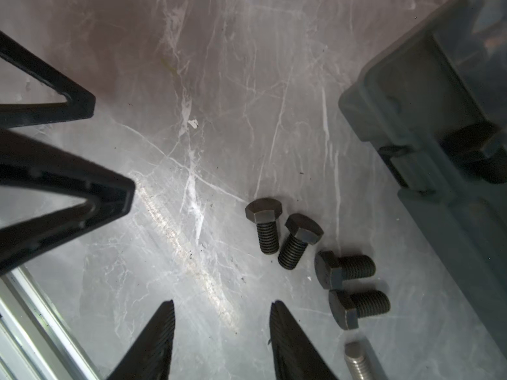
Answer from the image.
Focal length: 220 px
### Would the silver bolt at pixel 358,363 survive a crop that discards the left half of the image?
yes

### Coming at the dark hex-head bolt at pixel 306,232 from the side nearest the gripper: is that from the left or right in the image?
left

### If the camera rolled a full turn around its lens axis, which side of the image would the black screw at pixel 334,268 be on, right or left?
right

